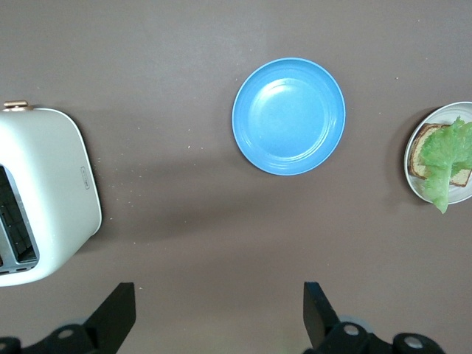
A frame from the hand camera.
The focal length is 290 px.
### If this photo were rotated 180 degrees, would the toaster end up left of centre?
no

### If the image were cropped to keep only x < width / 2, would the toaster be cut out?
no

